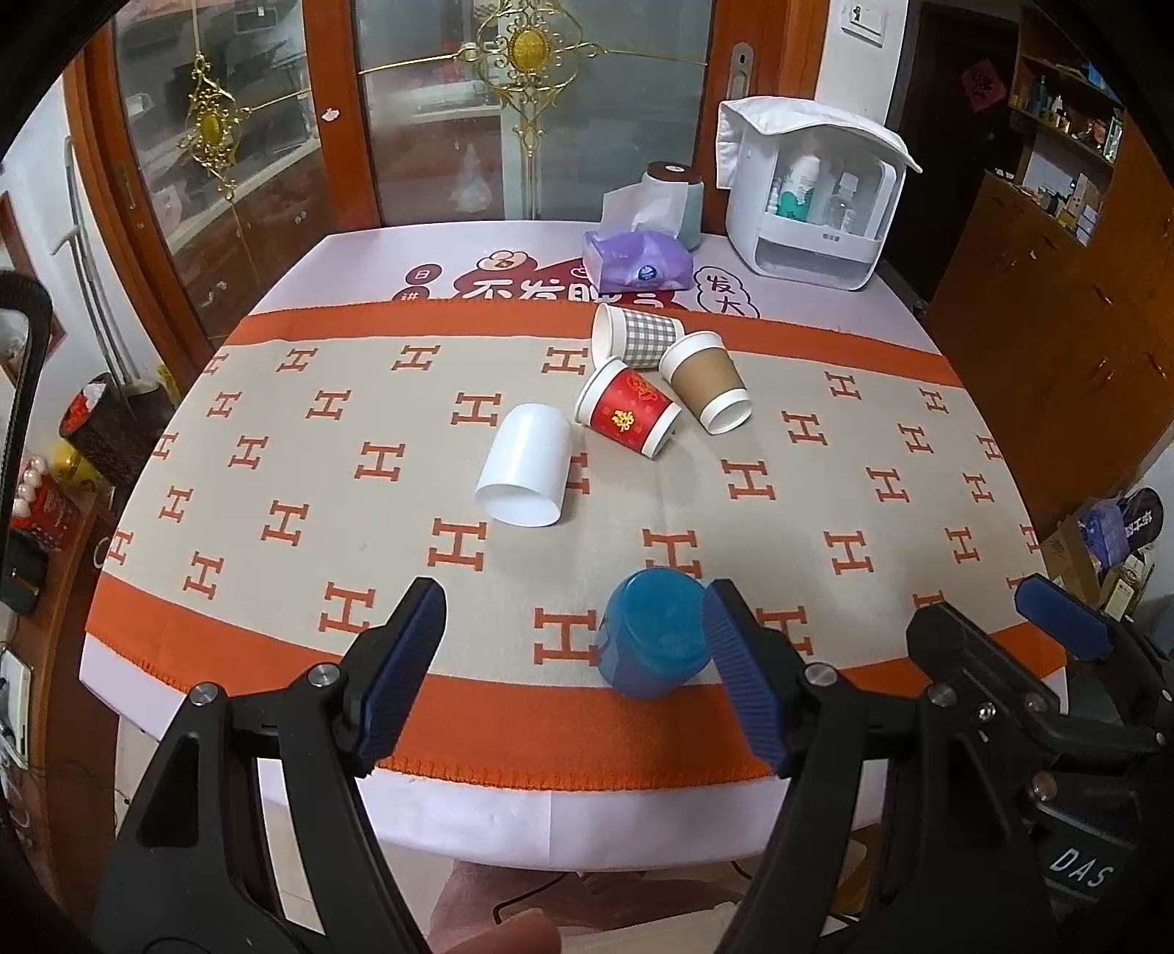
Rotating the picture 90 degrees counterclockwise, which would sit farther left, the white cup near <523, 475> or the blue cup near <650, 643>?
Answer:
the white cup
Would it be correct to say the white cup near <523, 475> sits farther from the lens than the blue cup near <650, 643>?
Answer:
yes
